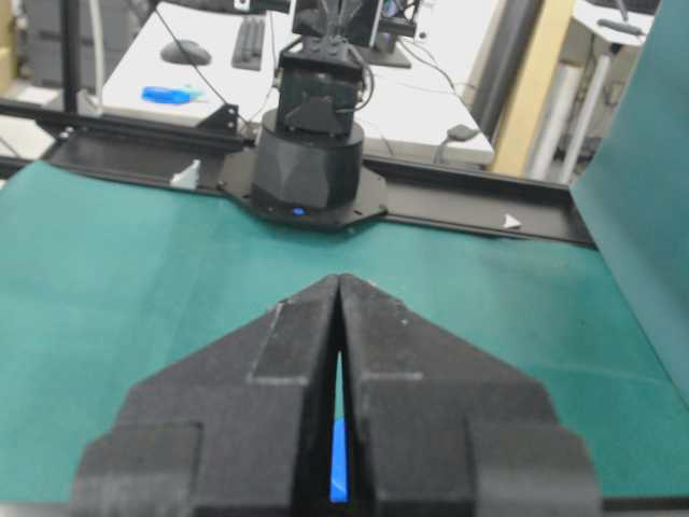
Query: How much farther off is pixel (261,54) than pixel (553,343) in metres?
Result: 0.792 m
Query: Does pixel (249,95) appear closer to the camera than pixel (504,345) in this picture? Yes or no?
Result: No
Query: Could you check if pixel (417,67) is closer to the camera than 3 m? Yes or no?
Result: Yes
